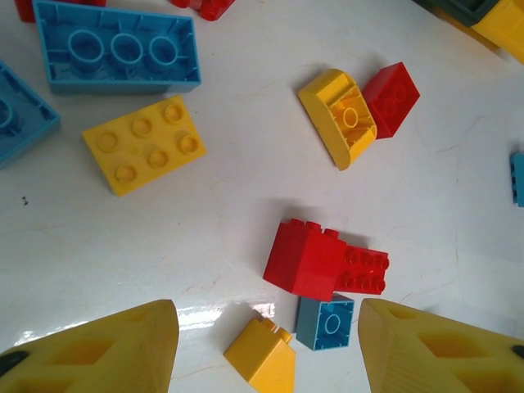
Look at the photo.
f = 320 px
A curtain drawn across the picture starting from the left side would cover which first, the small yellow lego @ (155,139) or the blue lego @ (324,321)?
The small yellow lego
With columns numbered from the right edge, is the column shift that would bring the small yellow lego @ (155,139) to the centre positive or negative?
Negative
Poking the blue lego @ (324,321) so it drifts away from the blue brick @ (28,119): left or right side, as the camera sees it?
Left
If the blue brick @ (28,119) slides right in the image, does the sideways gap between it and the yellow brick @ (332,98) get smaller?
Yes
